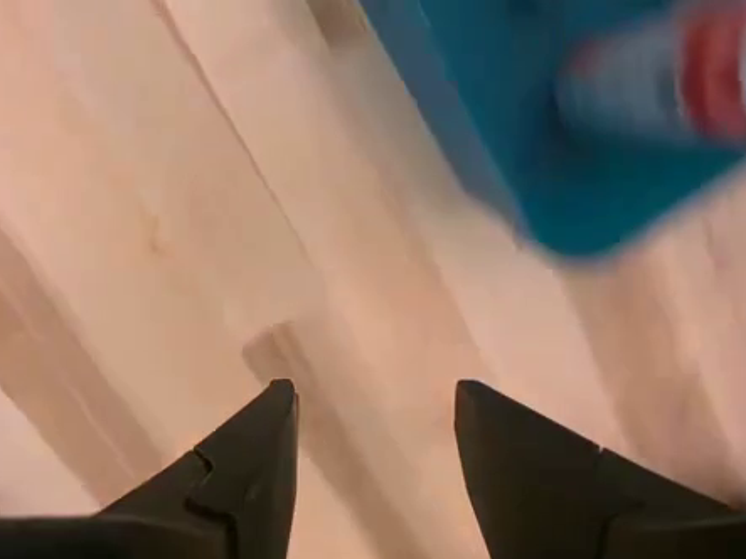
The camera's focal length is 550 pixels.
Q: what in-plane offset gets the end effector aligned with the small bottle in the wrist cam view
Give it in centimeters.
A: 8.9 right, then 6.3 up
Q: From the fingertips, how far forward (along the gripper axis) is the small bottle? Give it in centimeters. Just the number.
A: 5.1
